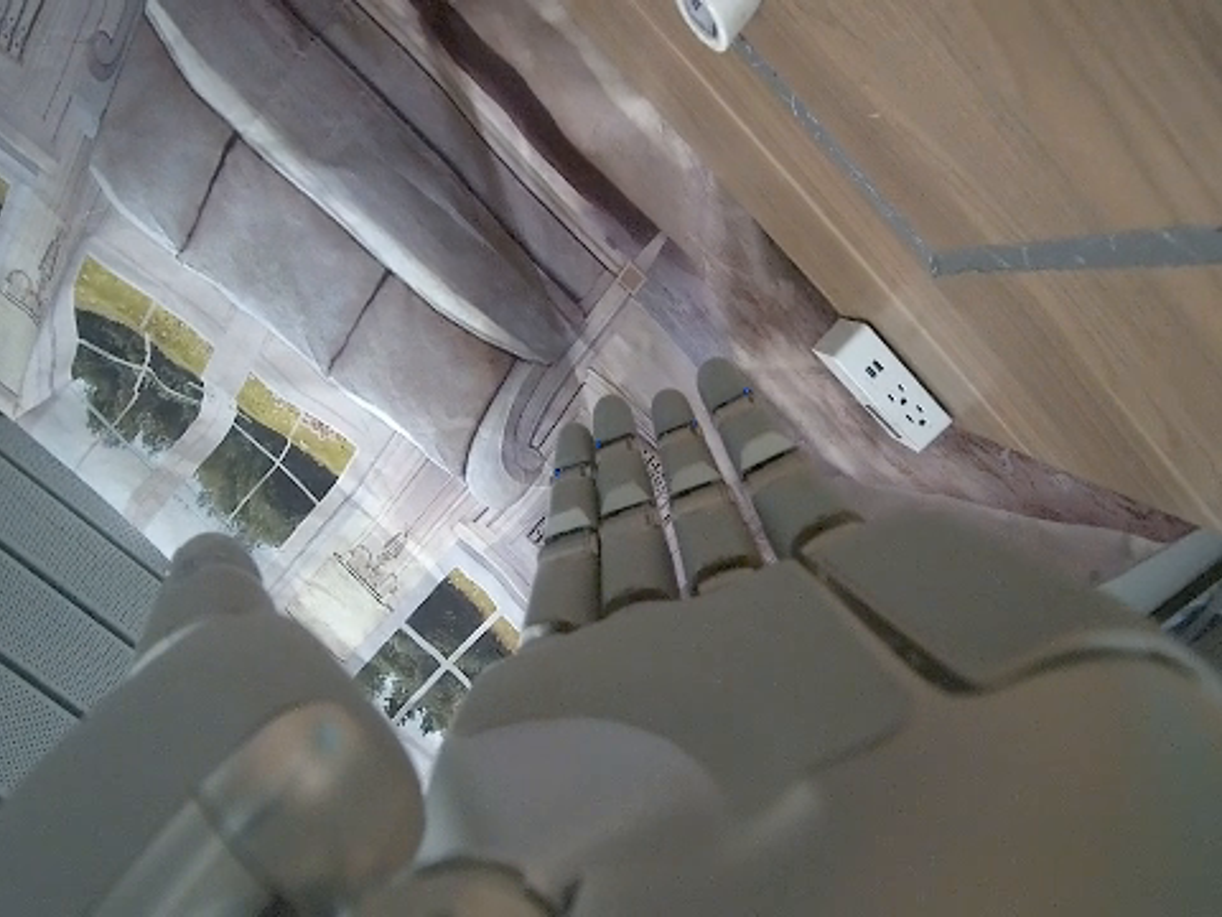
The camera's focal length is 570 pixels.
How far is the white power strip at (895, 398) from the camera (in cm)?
56.6
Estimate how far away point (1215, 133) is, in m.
0.16
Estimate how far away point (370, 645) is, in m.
0.80
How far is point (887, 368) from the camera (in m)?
0.58
